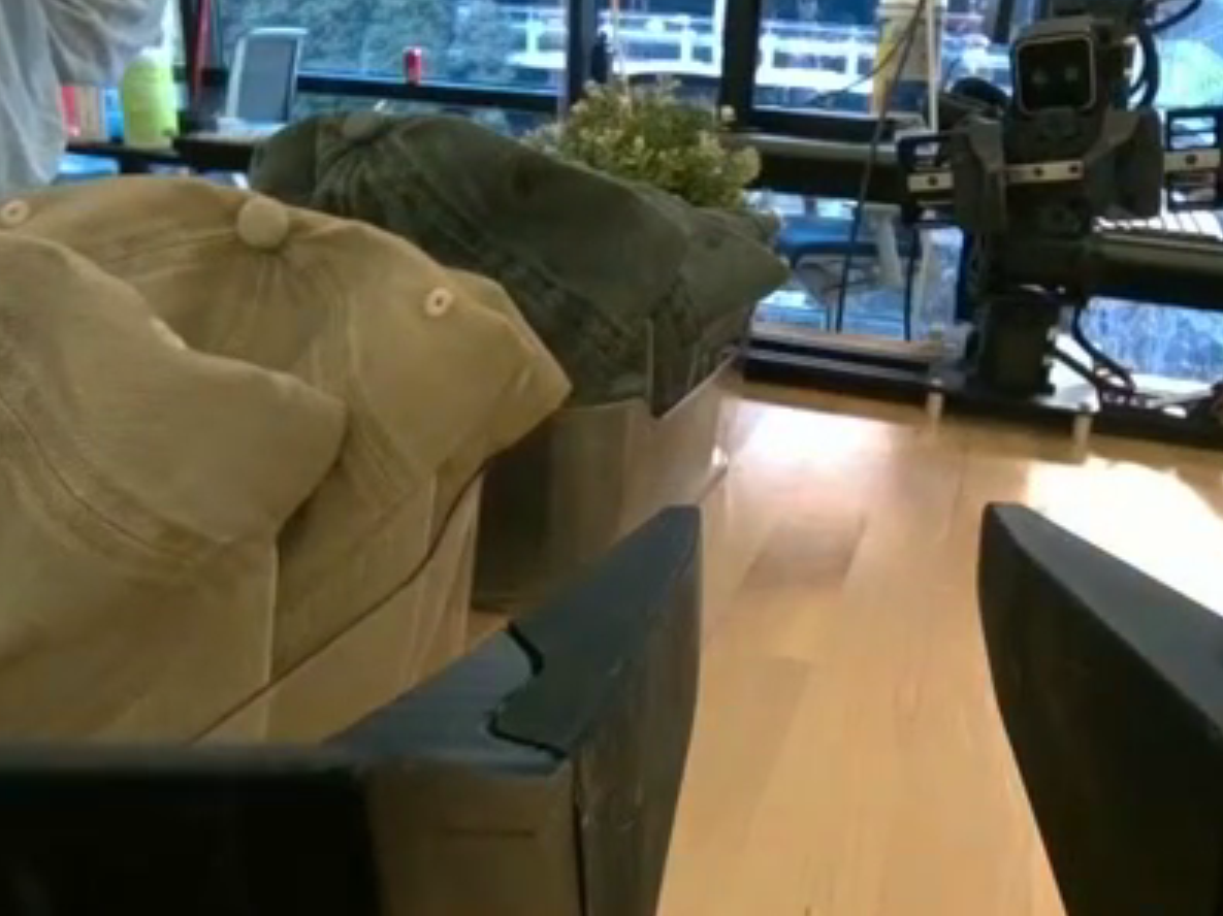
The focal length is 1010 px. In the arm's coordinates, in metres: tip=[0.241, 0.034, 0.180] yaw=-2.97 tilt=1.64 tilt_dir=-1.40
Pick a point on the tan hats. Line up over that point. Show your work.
Tan hats: at (94, 462)
Where the gripper would land: below the image
Offset right in the image ≈ -0.142 m
Offset up in the image ≈ 0.093 m
Image right, in the arm's axes = (cos(yaw), sin(yaw)) = (cos(-2.97), sin(-2.97)) = (-0.985, -0.171)
Image up, in the arm's axes = (-sin(yaw), cos(yaw)) = (0.171, -0.985)
Move = offset right × image right + offset up × image up = -0.142 × (-0.985, -0.171) + 0.093 × (0.171, -0.985) = (0.156, -0.067) m
Target = tip + move = (0.241, 0.034) + (0.156, -0.067) = (0.397, -0.033) m
Distance to move = √(0.156² + (-0.067)²) = 0.170 m
Lined up before moving (within 0.02 m)? 0.170 ≥ 0.02, so no
